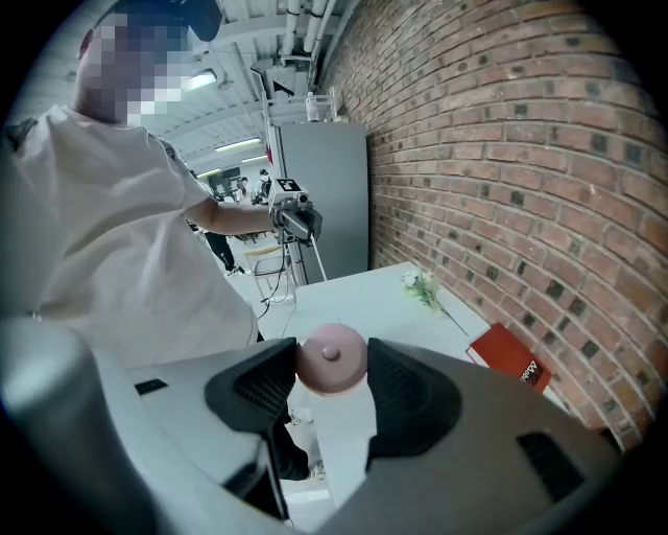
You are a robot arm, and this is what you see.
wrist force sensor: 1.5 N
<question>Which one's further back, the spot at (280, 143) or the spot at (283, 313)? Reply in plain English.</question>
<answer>Comparing the spot at (280, 143) with the spot at (283, 313), the object at greater depth is the spot at (283, 313).</answer>
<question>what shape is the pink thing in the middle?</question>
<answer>round, like a disc</answer>
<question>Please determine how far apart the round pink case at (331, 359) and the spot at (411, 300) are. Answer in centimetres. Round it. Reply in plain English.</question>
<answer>distance from the round pink case at (331, 359) to the spot at (411, 300) is roughly 56 cm</answer>
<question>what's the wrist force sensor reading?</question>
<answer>1.5 N</answer>
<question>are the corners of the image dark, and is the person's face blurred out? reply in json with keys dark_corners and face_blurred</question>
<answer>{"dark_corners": true, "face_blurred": true}</answer>
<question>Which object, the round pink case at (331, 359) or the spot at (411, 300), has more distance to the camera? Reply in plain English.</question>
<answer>Comparing how far the round pink case at (331, 359) and the spot at (411, 300) are from the camera, the farther is the spot at (411, 300).</answer>
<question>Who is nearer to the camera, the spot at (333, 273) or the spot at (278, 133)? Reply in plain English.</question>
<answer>Between the spot at (333, 273) and the spot at (278, 133), the one closer to the camera is the spot at (278, 133).</answer>
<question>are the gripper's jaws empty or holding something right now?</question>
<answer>they're closed on an object, holding it between the tips.</answer>
